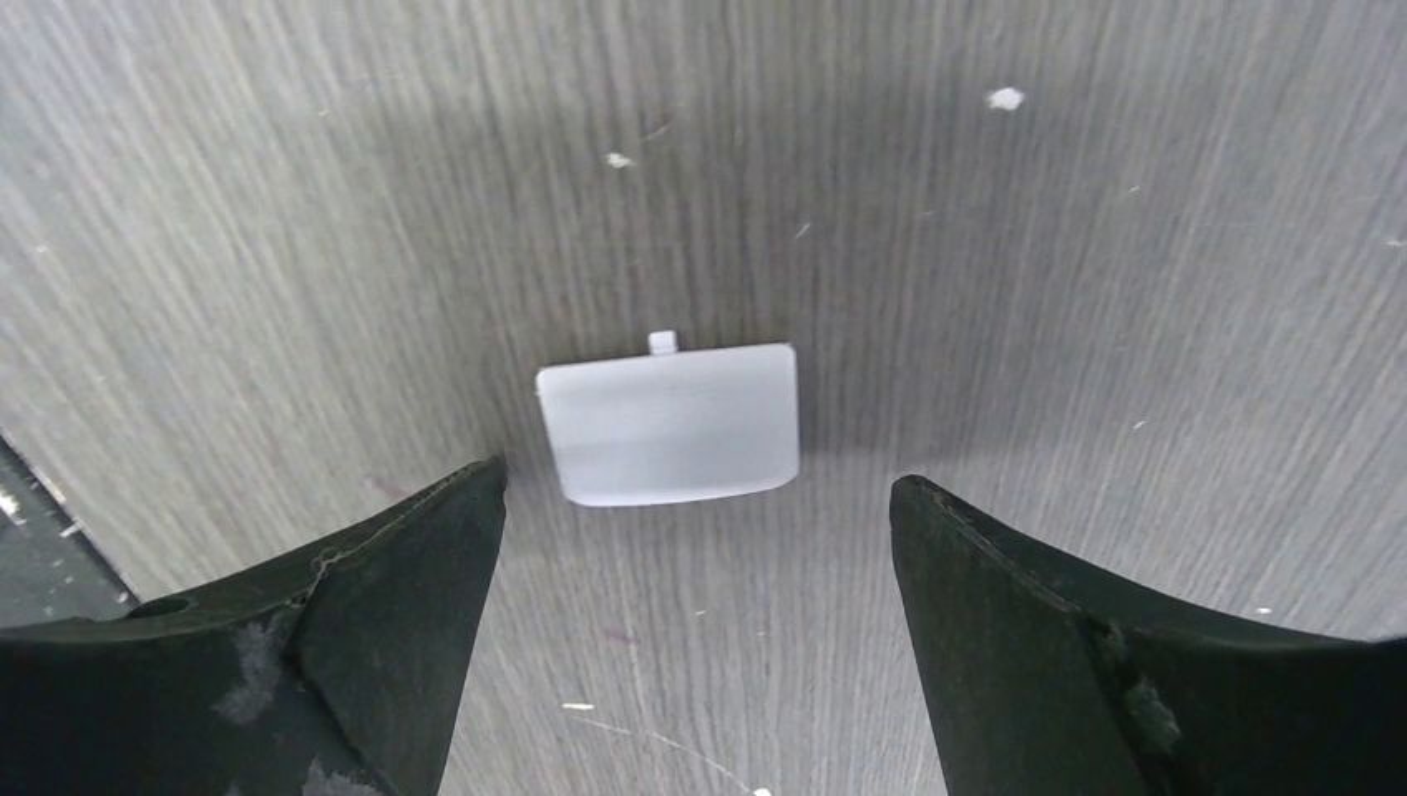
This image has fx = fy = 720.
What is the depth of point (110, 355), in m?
0.13
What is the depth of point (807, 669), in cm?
20.2
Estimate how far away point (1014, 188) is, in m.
0.12
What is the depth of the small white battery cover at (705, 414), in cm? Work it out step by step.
Physical span ≈ 5.1 cm
Opposite edges: (545, 426), (798, 408)
Apparent span = sqrt((798 - 545)^2 + (426 - 408)^2) = 254 px
Depth = focal length * physical span / apparent span = 720 * 5.1 / 254 = 14.5 cm
